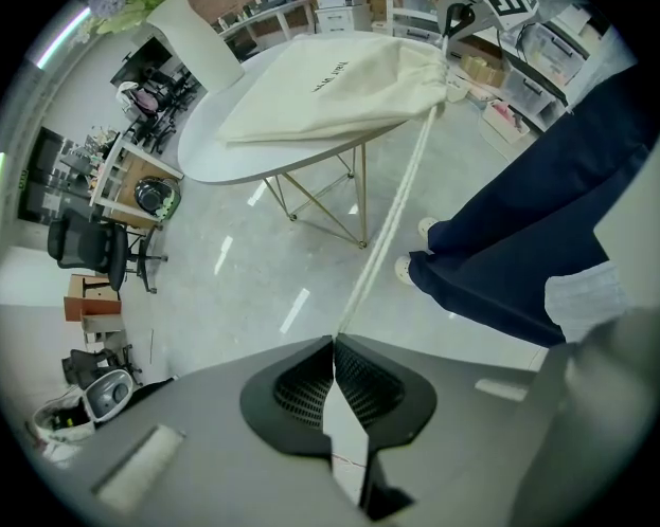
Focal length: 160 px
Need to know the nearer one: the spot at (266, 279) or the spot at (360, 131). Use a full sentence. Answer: From the camera's viewpoint, the closer of the spot at (266, 279) and the spot at (360, 131) is the spot at (360, 131).
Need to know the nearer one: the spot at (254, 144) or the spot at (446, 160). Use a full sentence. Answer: From the camera's viewpoint, the closer of the spot at (254, 144) and the spot at (446, 160) is the spot at (254, 144).
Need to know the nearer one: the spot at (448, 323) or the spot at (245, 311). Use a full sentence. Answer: From the camera's viewpoint, the closer of the spot at (448, 323) and the spot at (245, 311) is the spot at (448, 323).
